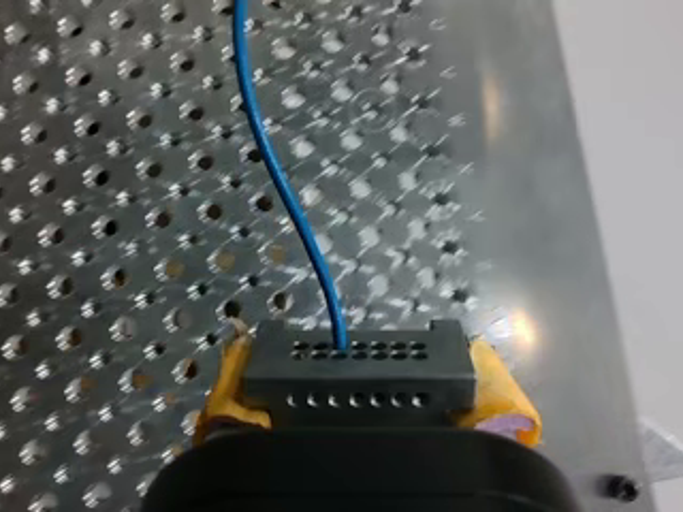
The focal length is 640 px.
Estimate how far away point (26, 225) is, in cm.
24.5
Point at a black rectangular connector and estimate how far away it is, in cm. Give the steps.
Position in the image: (393, 382)
Edge pixels: (246, 373), (472, 373)
Size in pixels = 472 - 246 = 226 px
Physical size ≈ 3.9 cm
Distance from the camera = focal length · physical size / size in pixels = 640 · 3.9 / 226 = 11.0 cm
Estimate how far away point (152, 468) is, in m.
0.243
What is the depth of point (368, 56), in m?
0.259
